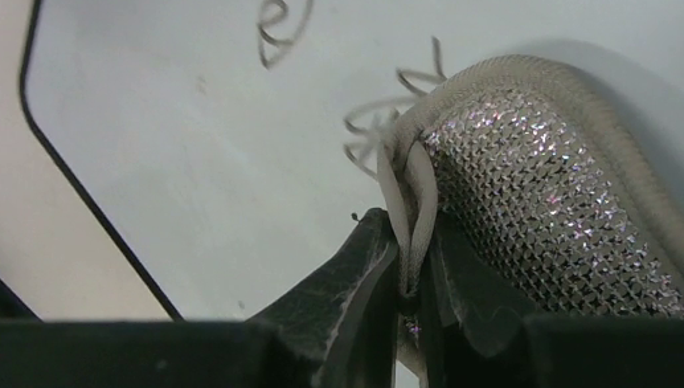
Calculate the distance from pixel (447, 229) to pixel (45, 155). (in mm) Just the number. 240
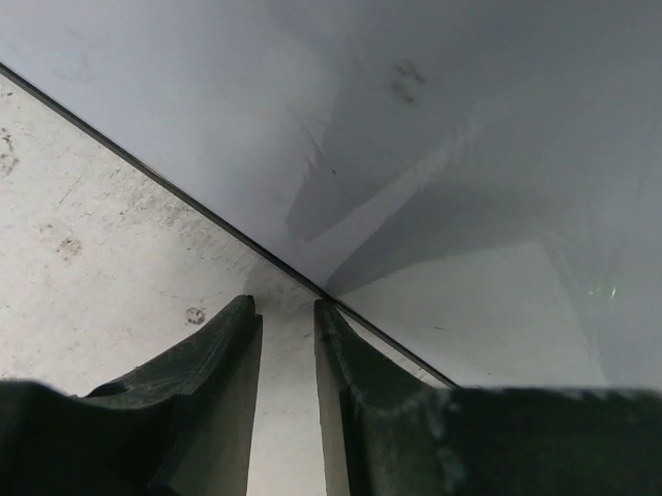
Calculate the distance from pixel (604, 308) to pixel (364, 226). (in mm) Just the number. 88
